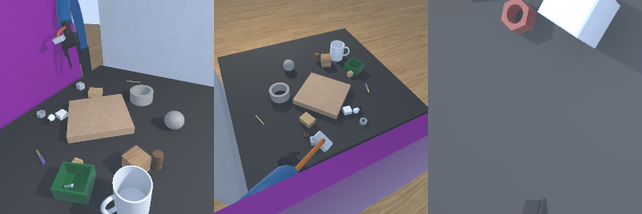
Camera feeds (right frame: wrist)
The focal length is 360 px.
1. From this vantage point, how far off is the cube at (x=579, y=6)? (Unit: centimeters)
20.9 centimeters, roughly.
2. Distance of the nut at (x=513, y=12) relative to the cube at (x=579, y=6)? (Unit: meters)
Roughly 0.067 meters in a straight line.
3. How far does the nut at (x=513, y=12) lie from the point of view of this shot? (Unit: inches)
Estimated at 10.4 inches.
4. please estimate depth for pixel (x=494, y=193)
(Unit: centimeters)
That's 27.0 centimeters.
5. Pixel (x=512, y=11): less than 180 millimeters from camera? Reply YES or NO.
NO
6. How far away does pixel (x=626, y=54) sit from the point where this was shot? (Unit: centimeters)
The camera is 22.5 centimeters from pixel (x=626, y=54).
